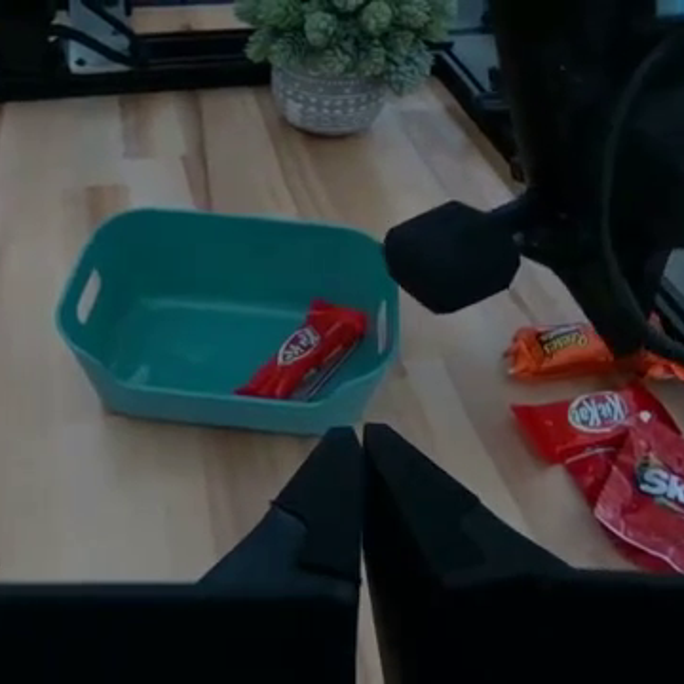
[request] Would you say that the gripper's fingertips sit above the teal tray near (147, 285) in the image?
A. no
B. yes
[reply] A.
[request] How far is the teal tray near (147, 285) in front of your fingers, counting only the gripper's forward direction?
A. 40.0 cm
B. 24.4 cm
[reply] B.
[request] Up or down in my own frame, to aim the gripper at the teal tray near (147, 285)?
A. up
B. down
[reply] B.
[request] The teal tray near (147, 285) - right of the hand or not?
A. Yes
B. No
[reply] B.
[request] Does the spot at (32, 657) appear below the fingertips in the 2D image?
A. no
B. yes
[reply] B.
